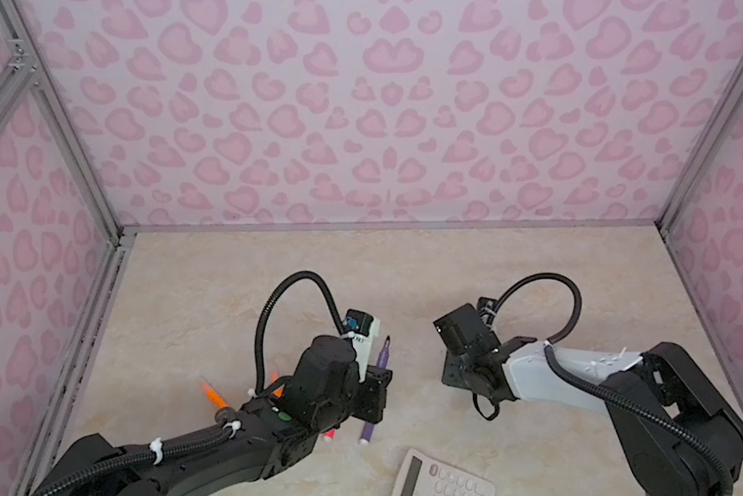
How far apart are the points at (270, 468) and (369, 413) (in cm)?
19.3
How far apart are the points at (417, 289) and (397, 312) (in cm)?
6.7
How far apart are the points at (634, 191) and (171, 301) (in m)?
0.967
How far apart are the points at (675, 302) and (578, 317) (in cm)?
47.2
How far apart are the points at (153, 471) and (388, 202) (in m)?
0.838
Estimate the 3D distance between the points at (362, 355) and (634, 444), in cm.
35.6
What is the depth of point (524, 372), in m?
0.688
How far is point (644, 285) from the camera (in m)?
1.132
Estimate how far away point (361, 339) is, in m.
0.788
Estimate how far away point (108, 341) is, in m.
1.062
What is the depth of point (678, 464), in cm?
50.6
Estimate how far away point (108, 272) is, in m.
1.201
